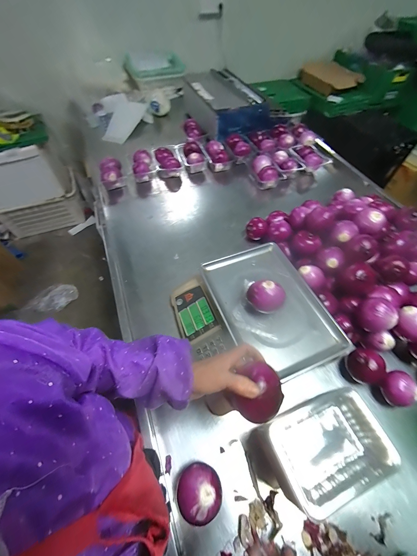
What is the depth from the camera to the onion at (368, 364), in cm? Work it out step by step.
Edges: (345, 366), (386, 366)
True size across the view ≈ 10.3 cm
Apparent size = 386 - 345 = 41 px
Focal length ≈ 230 px
Depth = focal length × true size / apparent size = 230 × 10.3 / 41 = 57.8 cm
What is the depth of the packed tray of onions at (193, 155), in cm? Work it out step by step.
Edges: (186, 141), (201, 172)
True size across the view ≈ 16.0 cm
Apparent size = √((201 - 186)² + (172 - 141)²) = 34 px
Depth = focal length × true size / apparent size = 230 × 16.0 / 34 = 108.2 cm
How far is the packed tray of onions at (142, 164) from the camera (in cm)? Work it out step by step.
Edges: (143, 149), (143, 183)
True size across the view ≈ 14.7 cm
Apparent size = 183 - 149 = 34 px
Depth = focal length × true size / apparent size = 230 × 14.7 / 34 = 99.4 cm
